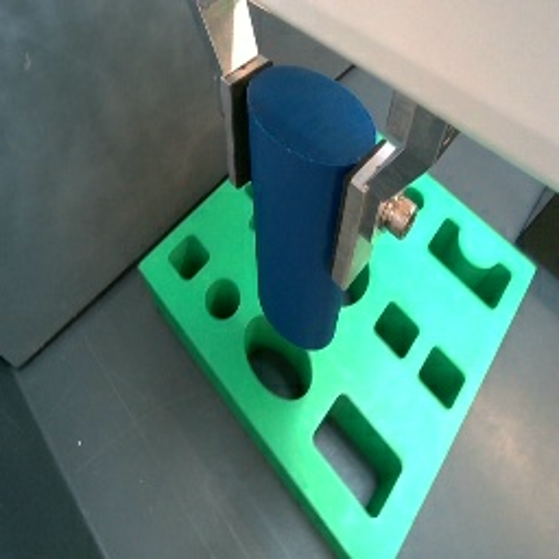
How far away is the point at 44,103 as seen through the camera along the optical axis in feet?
0.871

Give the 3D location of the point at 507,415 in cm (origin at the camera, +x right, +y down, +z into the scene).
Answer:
(19.7, 8.4, 28.4)

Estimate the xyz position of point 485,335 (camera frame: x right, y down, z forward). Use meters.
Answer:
(0.161, 0.030, 0.256)

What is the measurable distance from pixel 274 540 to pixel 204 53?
32.4cm

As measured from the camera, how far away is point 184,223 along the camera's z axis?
0.284 metres

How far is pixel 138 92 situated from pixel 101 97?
0.031 m

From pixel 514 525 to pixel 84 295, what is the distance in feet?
1.217

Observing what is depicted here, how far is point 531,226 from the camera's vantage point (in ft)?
1.092

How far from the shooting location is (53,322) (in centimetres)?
28.6

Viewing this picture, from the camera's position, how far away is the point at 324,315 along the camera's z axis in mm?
172

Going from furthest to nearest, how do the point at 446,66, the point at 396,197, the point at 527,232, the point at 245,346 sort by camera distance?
the point at 527,232 > the point at 245,346 > the point at 396,197 > the point at 446,66

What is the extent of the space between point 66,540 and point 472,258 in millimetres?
336

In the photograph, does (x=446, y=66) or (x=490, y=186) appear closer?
(x=446, y=66)

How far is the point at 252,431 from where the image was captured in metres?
0.245

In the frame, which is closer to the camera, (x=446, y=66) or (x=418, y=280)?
(x=446, y=66)

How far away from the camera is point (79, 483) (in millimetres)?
252

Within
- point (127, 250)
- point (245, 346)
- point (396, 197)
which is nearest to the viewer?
point (396, 197)

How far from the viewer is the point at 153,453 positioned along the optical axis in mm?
262

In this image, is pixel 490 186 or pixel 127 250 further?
pixel 490 186

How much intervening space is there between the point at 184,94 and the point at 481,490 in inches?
14.12

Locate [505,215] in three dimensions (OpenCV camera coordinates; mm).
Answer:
(251, -54, 365)

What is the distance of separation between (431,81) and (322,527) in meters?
0.215

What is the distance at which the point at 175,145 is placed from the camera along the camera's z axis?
0.325 metres
